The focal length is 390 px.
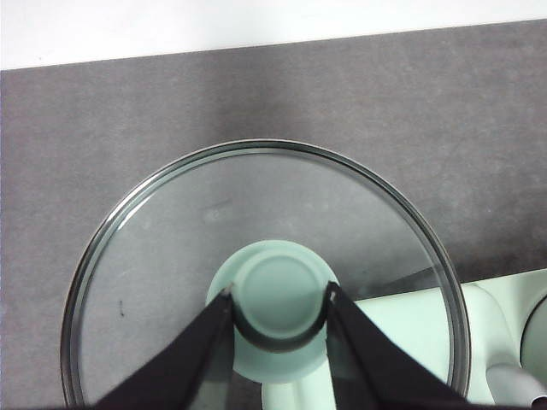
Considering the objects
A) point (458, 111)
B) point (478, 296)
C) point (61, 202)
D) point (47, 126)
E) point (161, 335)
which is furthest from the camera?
point (458, 111)

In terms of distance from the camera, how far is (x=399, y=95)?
1.497ft

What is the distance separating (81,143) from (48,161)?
0.121 ft

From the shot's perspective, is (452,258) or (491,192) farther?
(491,192)

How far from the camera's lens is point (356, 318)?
9.7cm

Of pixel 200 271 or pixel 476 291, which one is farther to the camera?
pixel 200 271

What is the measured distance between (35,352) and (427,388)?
0.375 m

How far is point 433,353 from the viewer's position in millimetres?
261

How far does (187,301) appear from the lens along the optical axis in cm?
37.1

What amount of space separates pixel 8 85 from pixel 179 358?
18.62 inches

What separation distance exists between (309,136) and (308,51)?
0.116 meters

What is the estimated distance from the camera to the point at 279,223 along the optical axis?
378mm

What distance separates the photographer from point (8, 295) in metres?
0.354

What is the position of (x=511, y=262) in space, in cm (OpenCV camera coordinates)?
(23.5, 5.8, 39.7)

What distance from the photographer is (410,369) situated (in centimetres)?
7.6

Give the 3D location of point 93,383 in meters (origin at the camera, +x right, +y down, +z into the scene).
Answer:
(-0.155, 0.148, 0.324)

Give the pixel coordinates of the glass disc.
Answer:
[172, 257]

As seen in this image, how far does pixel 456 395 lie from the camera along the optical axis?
0.069 metres
